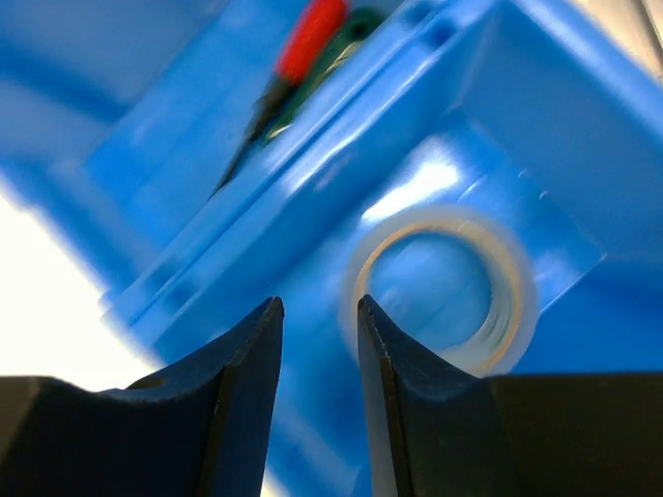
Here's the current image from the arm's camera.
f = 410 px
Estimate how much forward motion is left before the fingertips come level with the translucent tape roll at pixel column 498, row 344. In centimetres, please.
Around 2 cm forward.

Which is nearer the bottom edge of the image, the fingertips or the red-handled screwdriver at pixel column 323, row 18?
The fingertips are nearer the bottom of the image than the red-handled screwdriver at pixel column 323, row 18.

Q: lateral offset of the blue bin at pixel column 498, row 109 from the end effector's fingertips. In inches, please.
Roughly 4 in right for the blue bin at pixel column 498, row 109.

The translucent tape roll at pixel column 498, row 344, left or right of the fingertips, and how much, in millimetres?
It comes to 96 mm right.

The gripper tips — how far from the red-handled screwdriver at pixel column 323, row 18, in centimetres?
It's 19 cm.

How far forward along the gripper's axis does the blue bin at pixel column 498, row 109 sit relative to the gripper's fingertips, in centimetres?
Still 12 cm.

